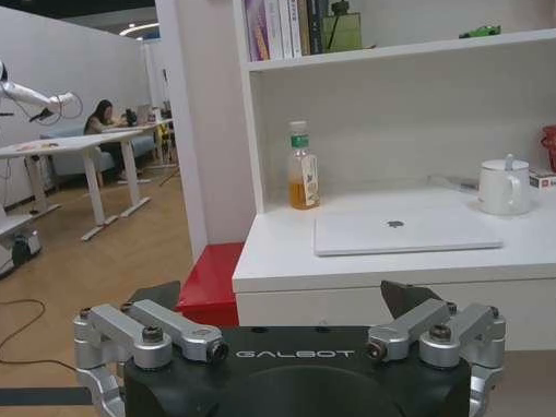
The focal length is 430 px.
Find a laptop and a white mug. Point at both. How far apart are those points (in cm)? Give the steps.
Laptop: pixel (450, 228), depth ~ 77.1 cm
White mug: pixel (504, 183), depth ~ 81.7 cm
Gap across the image ~ 14.8 cm
Depth gap = 81.7 - 77.1 = 4.6 cm
Distance = sqrt(gap across the image**2 + depth gap**2) = sqrt(14.8**2 + 4.6**2) = 15.5 cm
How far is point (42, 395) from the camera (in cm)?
162.2
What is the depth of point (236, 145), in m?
1.228
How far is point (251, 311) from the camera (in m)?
0.706
